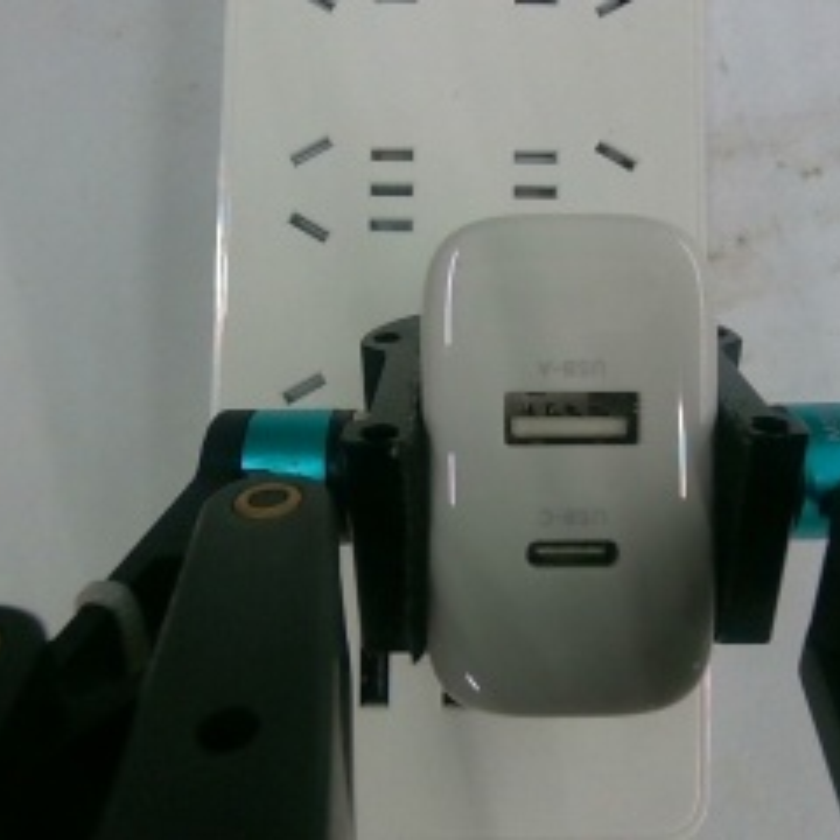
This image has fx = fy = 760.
### In the real world, how wide is the white plug-in charger? Measure in cm. Number only.
3.3

### How long does the white plug-in charger measure from end to end? Measure in cm. Number only.
6.0

### Distance of the power strip at column 428, row 113 from the lens? Measure in cm. Number only.
13.4

